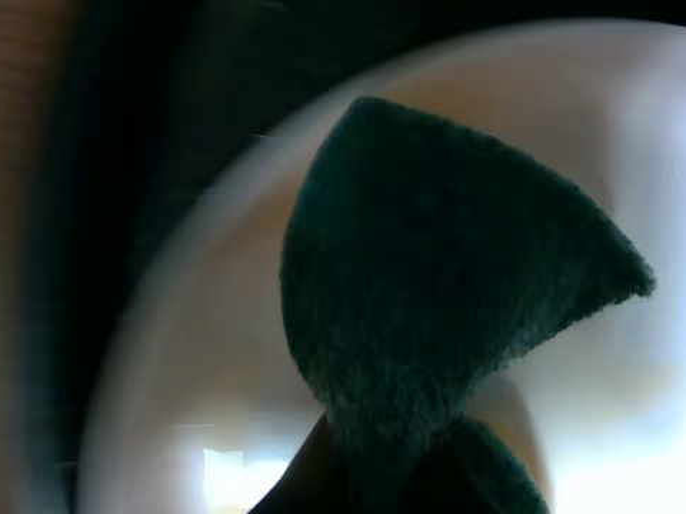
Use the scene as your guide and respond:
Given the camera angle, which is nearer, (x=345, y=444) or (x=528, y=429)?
(x=345, y=444)

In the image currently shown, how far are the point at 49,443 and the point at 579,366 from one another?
0.405ft

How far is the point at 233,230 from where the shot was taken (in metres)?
0.104

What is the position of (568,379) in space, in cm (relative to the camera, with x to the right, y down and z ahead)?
(5.3, 2.9, 10.6)

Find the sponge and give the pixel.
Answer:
(446, 286)

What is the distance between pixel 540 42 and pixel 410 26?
0.028 meters

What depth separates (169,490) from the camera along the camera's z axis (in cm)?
11.1

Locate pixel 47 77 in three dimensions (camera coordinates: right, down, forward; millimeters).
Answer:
(-59, -36, 98)

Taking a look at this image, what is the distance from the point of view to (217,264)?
10.6 centimetres

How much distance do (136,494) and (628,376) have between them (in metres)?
0.119

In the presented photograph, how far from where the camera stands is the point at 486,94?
0.098 meters

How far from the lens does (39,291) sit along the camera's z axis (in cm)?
10.4

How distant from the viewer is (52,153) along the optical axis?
0.327 ft

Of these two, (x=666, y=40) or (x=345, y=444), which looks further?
(x=666, y=40)

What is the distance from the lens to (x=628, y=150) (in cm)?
9.9

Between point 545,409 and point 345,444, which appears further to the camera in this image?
point 545,409

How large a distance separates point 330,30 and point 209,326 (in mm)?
69

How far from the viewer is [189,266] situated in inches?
4.17
